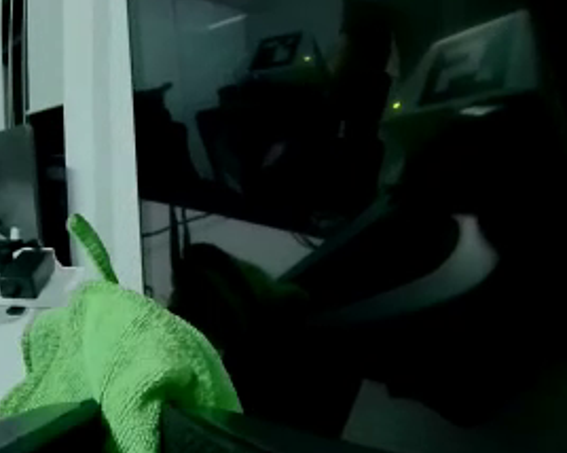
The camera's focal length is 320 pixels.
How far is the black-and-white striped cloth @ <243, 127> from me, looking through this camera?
not in this picture
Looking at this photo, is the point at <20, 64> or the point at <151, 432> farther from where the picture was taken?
the point at <20, 64>
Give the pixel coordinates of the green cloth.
<125, 405>
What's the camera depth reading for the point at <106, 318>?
around 10.0 cm
